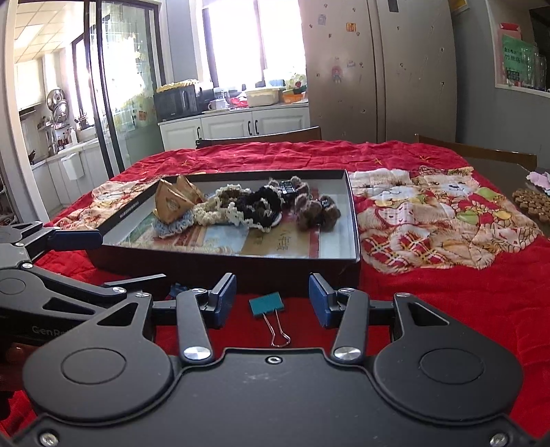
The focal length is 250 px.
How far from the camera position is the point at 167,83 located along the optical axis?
2.167m

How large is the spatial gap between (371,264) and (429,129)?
1.404m

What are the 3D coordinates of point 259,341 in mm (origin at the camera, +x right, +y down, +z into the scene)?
(-11, 95, 179)

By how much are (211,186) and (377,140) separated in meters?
1.249

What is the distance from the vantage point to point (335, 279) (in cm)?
19.7

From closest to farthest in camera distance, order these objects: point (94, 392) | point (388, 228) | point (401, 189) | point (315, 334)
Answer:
point (94, 392) < point (315, 334) < point (388, 228) < point (401, 189)

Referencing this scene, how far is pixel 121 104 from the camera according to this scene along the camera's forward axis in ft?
5.742

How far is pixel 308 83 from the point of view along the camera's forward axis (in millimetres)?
1313

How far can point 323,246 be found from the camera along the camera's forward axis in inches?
10.51

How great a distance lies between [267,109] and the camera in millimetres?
1803

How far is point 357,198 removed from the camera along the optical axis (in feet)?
1.216

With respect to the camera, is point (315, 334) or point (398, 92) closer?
point (315, 334)

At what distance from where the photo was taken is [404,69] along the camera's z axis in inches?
44.33

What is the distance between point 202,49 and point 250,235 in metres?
2.471

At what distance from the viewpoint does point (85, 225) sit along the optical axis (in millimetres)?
396

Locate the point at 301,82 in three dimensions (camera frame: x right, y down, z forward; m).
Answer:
(0.218, -1.050, 1.816)

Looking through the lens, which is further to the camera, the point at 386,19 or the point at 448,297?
the point at 386,19

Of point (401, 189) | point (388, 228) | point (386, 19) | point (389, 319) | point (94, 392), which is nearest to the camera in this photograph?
point (94, 392)

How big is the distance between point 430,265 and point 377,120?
4.321 feet

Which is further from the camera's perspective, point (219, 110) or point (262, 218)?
point (219, 110)

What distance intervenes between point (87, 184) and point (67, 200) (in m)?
0.758

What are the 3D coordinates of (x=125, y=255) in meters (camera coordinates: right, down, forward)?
(-0.158, 0.042, 0.240)

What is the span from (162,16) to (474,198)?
2.878 meters
